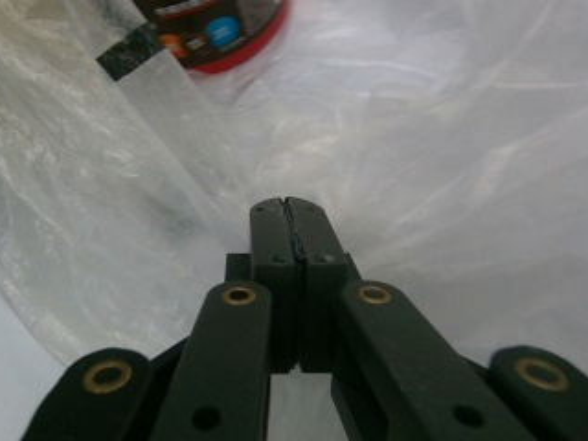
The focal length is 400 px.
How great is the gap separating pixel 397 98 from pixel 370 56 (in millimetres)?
19

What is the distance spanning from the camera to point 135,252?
0.098 m

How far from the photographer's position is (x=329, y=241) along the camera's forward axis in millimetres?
83

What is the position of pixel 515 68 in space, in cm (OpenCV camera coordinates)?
(6.5, -4.5, 12.3)

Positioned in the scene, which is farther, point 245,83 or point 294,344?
point 245,83

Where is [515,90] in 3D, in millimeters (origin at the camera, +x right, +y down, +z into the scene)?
(64, -38, 121)

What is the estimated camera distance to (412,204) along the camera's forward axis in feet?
0.329

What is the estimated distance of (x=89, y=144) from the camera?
0.358 feet

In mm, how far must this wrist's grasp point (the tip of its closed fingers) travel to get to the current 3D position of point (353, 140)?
34

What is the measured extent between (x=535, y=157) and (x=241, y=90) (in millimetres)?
90

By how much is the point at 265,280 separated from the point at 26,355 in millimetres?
92

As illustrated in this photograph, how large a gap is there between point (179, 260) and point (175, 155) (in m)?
0.029

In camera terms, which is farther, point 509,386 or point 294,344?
point 294,344

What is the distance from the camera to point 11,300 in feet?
0.334

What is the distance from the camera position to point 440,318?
0.303 ft

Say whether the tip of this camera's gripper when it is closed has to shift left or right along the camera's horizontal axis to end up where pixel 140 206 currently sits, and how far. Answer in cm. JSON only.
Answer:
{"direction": "left", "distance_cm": 3.9}

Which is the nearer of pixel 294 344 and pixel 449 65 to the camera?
pixel 294 344

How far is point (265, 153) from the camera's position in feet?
0.362

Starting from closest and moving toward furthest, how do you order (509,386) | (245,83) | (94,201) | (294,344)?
(509,386) < (294,344) < (94,201) < (245,83)

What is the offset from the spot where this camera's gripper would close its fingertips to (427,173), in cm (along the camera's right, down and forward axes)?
(3.7, -1.9, 0.1)

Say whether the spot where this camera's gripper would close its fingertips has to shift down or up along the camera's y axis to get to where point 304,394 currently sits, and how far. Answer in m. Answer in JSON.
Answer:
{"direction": "down", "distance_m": 0.031}

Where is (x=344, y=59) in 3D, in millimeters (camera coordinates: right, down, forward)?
(16, -53, 134)

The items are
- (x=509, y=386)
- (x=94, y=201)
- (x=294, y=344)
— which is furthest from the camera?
(x=94, y=201)

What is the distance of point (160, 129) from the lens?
11.0cm

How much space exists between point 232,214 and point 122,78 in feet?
0.188

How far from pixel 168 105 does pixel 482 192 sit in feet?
0.301

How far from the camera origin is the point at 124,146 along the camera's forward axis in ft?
0.353
